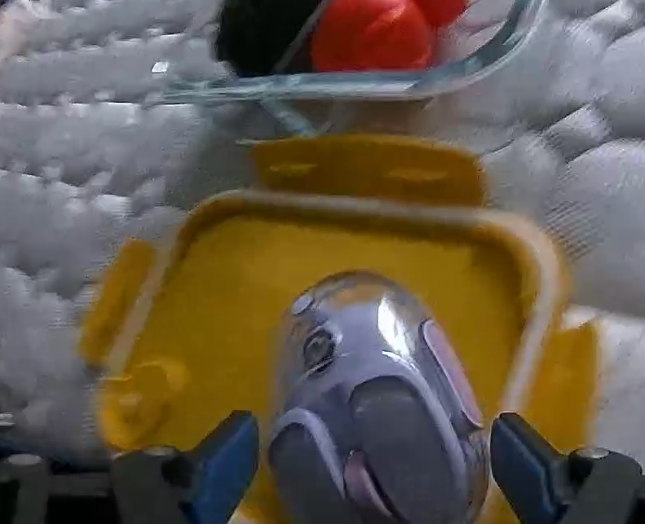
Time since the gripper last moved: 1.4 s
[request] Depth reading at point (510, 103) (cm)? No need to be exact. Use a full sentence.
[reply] The camera is separated from point (510, 103) by 24 cm.
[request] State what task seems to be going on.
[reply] The gripper seems to be picking up the mouse-like object from the yellow lid or placing it there.
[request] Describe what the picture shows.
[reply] A gripper's two dark blue-tipped fingers are on either side of a shiny purple-grey object that looks like a computer mouse, over a yellow container lid on a quilted surface, with part of a clear container holding red and black items behind it.
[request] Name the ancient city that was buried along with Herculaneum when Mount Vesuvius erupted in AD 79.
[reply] Pompeii
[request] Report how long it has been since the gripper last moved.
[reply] It has been 1.4 seconds since the gripper last moved.
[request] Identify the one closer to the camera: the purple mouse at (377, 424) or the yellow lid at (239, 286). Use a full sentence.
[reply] Between the purple mouse at (377, 424) and the yellow lid at (239, 286), the one that comes first in depth is the purple mouse.
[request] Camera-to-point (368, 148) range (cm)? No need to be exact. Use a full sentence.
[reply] The camera's distance to point (368, 148) comes out to 23 cm.
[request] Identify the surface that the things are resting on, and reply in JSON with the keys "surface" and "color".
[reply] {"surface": "quilted fabric, like a mattress or padded cover", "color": "light grey or white"}
